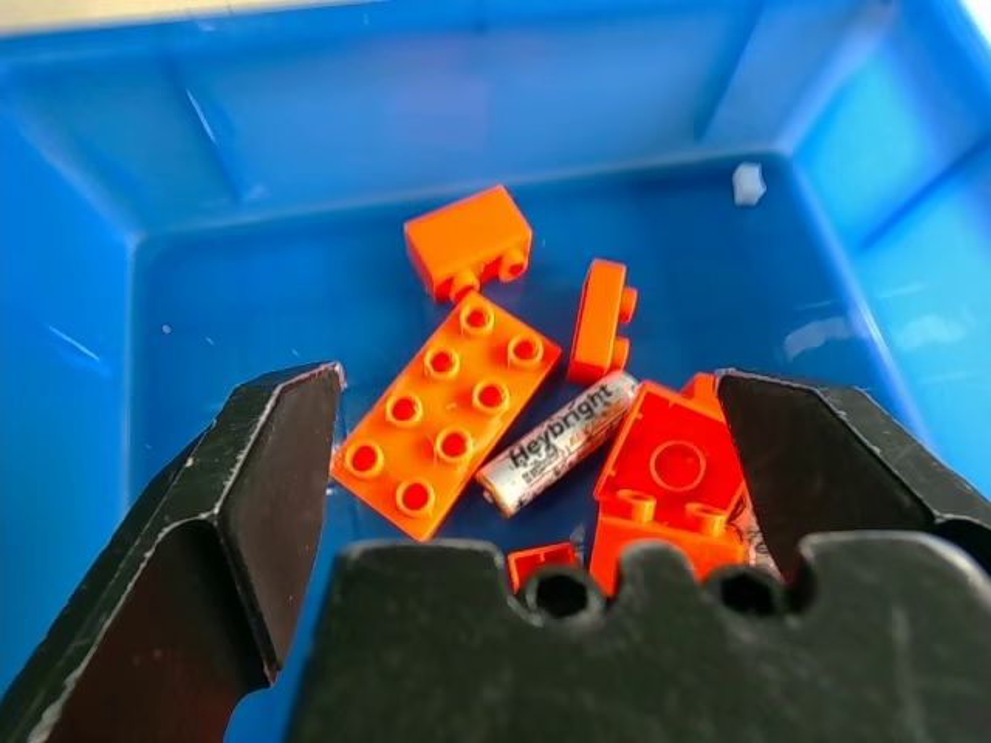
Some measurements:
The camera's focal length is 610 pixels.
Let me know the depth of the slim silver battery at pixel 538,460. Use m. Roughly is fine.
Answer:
approx. 0.15 metres
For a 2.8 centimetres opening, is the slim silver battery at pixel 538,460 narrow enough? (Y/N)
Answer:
Y
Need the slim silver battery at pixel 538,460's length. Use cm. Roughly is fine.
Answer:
approx. 5 centimetres
